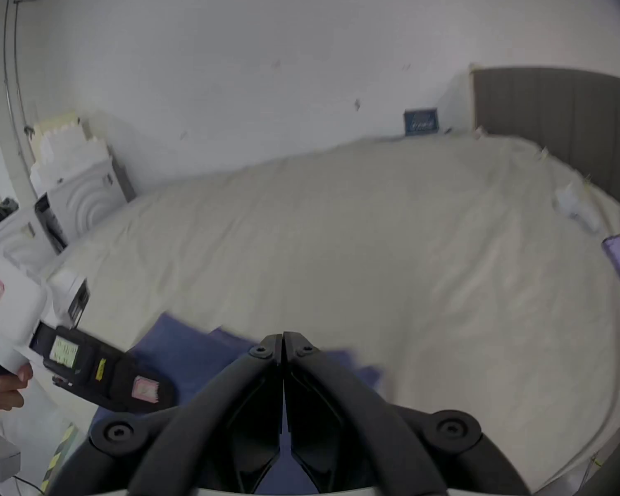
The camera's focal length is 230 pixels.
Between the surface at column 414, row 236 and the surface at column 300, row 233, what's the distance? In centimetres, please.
20.1
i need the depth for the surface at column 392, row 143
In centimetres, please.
86.1
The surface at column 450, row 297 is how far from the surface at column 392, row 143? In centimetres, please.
79.1
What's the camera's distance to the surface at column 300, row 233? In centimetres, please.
43.5
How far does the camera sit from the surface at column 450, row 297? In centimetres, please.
25.4
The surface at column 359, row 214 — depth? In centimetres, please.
44.3
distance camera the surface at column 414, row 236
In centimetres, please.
35.8
